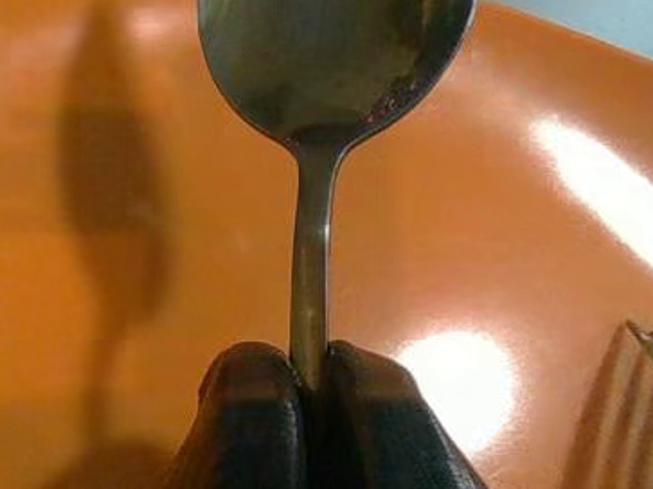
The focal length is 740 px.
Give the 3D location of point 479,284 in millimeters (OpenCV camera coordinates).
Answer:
(29, 8, 143)

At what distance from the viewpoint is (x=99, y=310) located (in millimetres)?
110

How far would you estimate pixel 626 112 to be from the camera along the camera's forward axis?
0.575ft

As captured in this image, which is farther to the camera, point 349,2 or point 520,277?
point 520,277

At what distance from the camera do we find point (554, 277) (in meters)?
0.150

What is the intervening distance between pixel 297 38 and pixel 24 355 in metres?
0.063

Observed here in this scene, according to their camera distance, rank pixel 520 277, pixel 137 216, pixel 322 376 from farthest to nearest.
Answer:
pixel 520 277
pixel 137 216
pixel 322 376

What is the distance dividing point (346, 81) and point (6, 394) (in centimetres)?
6.8

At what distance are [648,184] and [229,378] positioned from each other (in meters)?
0.122

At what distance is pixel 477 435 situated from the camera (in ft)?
0.418

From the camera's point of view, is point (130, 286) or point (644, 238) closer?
point (130, 286)

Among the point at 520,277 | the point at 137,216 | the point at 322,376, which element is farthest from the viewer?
the point at 520,277

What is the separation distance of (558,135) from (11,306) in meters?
0.123

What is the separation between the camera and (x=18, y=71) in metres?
0.122

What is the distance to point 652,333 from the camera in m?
0.149

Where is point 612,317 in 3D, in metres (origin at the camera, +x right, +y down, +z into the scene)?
(0.057, 0.015, 0.149)

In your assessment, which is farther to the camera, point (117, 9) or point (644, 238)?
point (644, 238)

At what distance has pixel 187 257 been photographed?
0.389 feet

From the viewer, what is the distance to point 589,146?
0.560 feet

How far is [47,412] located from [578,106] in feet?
0.438

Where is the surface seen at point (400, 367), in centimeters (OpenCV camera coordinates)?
(0.9, 1.5, 8.9)

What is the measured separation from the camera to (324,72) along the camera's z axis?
0.112m

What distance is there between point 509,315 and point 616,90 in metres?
0.067
